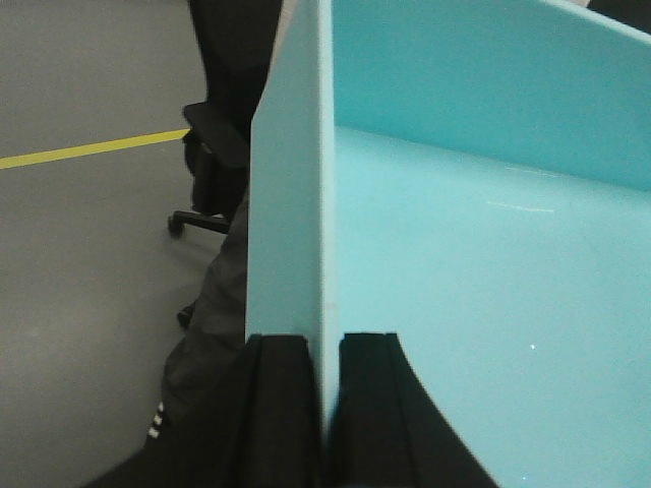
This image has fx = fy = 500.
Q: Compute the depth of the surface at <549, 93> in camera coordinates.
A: 7.5 inches.
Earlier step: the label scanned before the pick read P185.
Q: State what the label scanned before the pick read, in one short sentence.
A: The label read P185.
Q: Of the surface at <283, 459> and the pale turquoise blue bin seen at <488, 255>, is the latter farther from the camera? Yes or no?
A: Yes.
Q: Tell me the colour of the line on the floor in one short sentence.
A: The line on the floor is yellow.
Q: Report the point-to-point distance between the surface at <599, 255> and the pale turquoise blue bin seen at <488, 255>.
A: 3.1 inches.
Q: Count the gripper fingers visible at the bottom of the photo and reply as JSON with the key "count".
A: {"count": 2}
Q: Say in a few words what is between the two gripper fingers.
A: The wall of the bin
